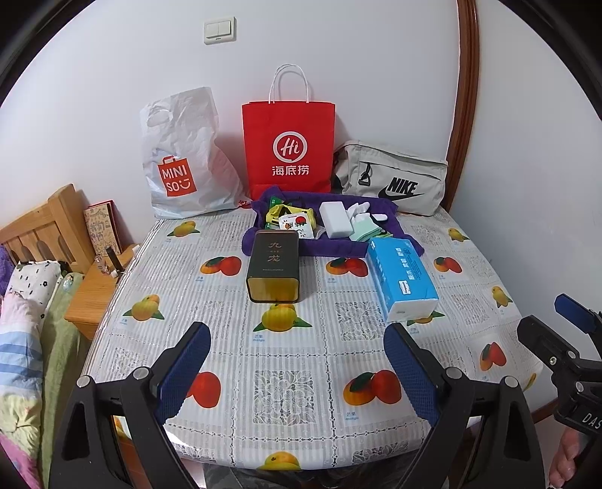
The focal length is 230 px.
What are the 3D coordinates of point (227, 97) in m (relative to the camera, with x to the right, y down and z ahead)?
(-0.199, -0.463, 0.513)

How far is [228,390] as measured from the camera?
0.26m

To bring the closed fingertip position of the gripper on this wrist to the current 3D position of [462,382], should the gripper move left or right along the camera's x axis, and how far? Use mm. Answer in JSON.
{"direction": "right", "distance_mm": 62}

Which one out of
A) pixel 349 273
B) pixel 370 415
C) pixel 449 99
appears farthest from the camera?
pixel 449 99

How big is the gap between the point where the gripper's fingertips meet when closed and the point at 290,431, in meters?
0.20

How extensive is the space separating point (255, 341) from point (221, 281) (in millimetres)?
143

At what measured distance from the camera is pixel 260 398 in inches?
10.19

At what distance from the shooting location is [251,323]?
346mm

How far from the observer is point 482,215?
0.59 meters

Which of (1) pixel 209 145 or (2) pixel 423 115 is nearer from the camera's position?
(1) pixel 209 145

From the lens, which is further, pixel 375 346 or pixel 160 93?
pixel 160 93

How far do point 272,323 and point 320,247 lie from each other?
0.593 ft

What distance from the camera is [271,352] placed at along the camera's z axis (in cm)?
31.0

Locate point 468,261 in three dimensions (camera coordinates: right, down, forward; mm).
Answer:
(436, 1, 470)

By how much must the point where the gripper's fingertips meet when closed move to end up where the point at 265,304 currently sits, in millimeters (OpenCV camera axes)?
(-53, 37, 246)

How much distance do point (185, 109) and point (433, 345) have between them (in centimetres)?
64.2

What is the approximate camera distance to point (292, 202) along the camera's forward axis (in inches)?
23.06

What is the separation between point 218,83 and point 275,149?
0.918 ft

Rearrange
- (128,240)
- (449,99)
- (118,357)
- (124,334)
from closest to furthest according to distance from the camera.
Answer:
(118,357), (124,334), (449,99), (128,240)

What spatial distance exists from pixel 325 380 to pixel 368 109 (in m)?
0.72

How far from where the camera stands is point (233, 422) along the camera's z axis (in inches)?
9.06

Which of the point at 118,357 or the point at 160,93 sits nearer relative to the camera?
the point at 118,357

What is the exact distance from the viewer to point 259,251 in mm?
377

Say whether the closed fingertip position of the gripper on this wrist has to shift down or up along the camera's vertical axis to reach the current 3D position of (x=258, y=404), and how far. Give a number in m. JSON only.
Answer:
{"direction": "down", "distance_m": 0.148}

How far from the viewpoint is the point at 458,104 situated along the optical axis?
527 mm

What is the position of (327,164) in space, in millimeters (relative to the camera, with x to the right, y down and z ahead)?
(79, -257, 575)

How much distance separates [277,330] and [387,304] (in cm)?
17.5
